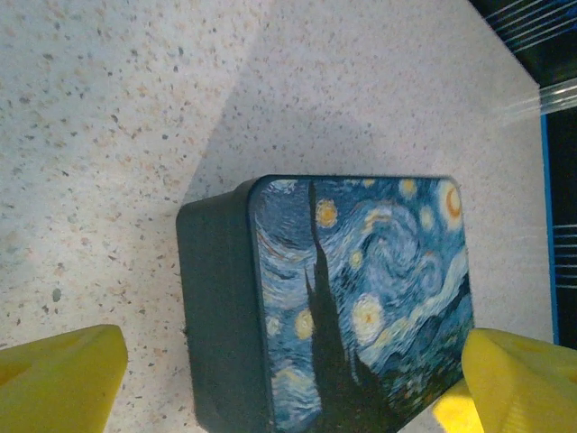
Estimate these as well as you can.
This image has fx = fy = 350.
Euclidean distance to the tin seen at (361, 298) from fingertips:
3 in
